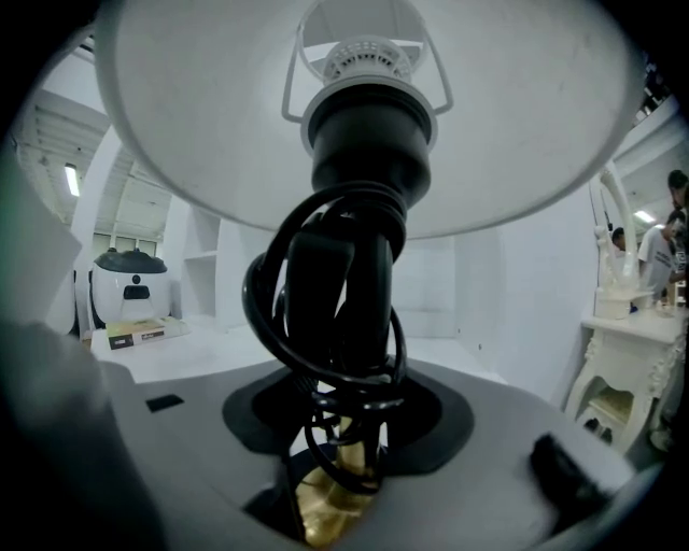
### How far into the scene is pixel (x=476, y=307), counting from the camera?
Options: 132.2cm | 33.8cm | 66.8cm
33.8cm

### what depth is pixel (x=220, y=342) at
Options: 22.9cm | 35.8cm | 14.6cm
35.8cm

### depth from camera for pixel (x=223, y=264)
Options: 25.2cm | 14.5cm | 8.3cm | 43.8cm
43.8cm

